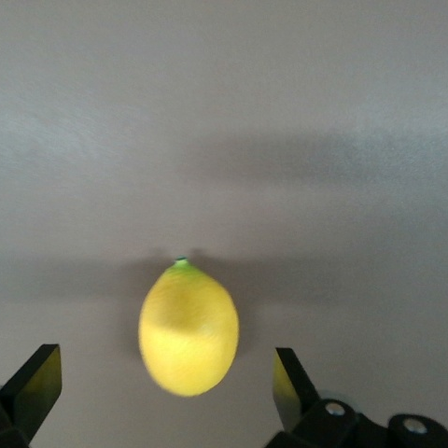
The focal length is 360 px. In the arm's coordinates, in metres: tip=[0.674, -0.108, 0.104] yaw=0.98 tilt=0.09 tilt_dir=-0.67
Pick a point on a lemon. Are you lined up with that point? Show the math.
Lemon: pixel (189, 330)
Spot straight below the gripper: (174, 315)
Error right in the image ≈ 0.009 m
Error up in the image ≈ -0.008 m
Image right, in the arm's axes = (cos(yaw), sin(yaw)) = (cos(0.98), sin(0.98)) = (0.557, 0.830)
Image up, in the arm's axes = (-sin(yaw), cos(yaw)) = (-0.830, 0.557)
Move = error right × image right + error up × image up = 0.009 × (0.557, 0.830) + (-0.008) × (-0.830, 0.557) = (0.012, 0.003) m
Goal = tip + move = (0.674, -0.108) + (0.012, 0.003) = (0.686, -0.105) m
Distance to move = √(0.012² + 0.003²) = 0.012 m
Lined up (within 0.02 m)? 0.012 < 0.02, so yes
